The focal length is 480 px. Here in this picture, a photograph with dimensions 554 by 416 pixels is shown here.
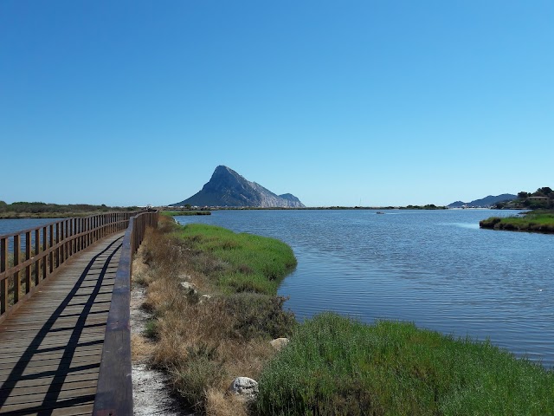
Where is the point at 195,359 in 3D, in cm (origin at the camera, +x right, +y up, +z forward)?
(-114, -211, 673)

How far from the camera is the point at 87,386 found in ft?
17.6

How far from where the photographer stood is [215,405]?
18.1ft

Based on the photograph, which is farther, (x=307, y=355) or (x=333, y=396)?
(x=307, y=355)

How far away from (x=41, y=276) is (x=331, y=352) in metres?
8.76

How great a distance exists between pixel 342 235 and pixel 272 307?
138ft

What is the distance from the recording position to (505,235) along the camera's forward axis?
182ft

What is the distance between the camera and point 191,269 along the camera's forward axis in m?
18.1

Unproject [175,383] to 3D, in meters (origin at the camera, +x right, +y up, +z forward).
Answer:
(-1.29, -2.22, 6.10)

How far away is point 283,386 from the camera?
230 inches

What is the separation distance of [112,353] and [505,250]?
37608 mm

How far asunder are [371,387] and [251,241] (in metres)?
25.6

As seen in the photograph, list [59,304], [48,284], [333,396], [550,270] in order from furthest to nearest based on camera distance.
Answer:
[550,270], [48,284], [59,304], [333,396]

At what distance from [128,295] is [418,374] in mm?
4702

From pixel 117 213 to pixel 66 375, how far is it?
31.5 m

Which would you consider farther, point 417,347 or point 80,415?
point 417,347

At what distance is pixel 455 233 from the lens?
2324 inches

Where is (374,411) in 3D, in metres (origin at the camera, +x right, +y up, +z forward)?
(1.13, -2.36, 5.59)

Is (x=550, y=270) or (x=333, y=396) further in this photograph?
(x=550, y=270)

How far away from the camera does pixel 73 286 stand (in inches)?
440

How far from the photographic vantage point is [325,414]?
5.23 meters

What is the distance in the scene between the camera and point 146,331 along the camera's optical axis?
332 inches

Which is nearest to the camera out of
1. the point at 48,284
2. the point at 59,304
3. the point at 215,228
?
the point at 59,304
